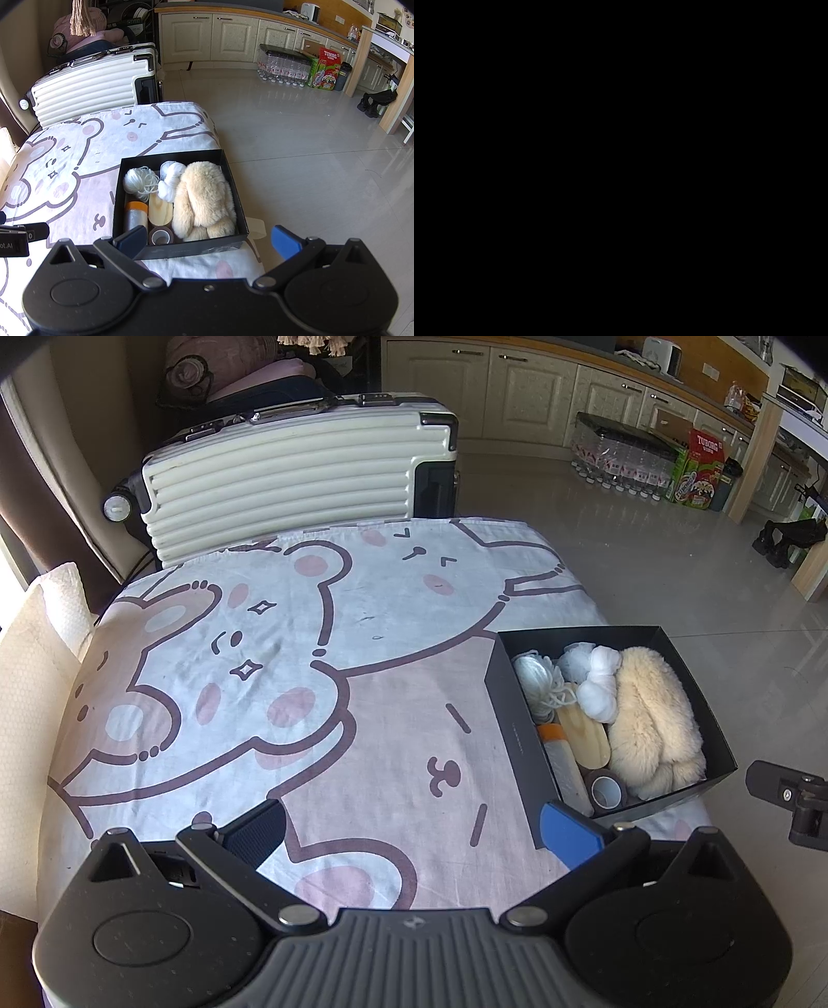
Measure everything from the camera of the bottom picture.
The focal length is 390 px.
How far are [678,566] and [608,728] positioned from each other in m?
0.90

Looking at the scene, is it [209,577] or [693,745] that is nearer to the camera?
[693,745]

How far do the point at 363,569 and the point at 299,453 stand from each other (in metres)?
0.20

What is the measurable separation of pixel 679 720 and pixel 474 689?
0.655ft

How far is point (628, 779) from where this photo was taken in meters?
0.30

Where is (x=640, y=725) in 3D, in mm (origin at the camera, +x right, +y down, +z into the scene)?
(195, 10, 292)

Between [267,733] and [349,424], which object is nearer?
[267,733]

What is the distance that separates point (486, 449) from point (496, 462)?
103 millimetres

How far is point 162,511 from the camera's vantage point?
421mm

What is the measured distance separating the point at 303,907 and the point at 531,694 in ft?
0.92

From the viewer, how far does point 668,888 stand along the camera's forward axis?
6.1 cm

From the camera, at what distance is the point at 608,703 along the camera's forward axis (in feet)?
1.01

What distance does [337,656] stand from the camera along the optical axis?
397mm

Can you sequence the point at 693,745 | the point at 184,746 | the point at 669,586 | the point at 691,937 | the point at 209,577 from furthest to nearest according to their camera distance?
the point at 669,586
the point at 209,577
the point at 184,746
the point at 693,745
the point at 691,937

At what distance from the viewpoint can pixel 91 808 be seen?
297 mm

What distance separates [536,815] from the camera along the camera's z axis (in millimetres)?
286

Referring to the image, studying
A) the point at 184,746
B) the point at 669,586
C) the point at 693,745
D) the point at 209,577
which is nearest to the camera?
the point at 693,745

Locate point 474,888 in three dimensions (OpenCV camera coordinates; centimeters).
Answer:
(4.8, 13.5, 27.5)

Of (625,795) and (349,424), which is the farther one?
(349,424)

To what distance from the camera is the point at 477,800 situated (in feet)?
1.03

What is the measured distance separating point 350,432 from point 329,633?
11.39 inches

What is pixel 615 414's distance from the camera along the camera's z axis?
103.5 cm

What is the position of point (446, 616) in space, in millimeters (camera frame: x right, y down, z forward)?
(39, -112, 433)
